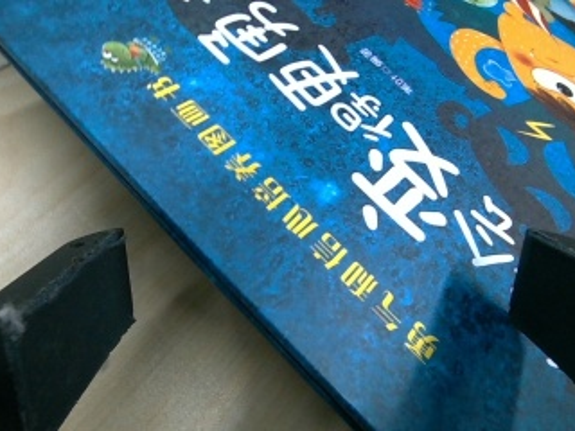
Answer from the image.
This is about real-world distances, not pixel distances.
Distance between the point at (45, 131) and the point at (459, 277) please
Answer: around 0.132 meters
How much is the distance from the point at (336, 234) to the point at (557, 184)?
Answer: around 0.095 meters
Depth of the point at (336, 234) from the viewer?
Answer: around 0.090 meters
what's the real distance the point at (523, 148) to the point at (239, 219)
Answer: around 0.114 meters
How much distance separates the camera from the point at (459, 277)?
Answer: around 0.095 meters
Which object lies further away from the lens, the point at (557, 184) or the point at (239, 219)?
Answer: the point at (557, 184)
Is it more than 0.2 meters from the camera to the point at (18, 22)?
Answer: nope
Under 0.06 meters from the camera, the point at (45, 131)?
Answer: nope
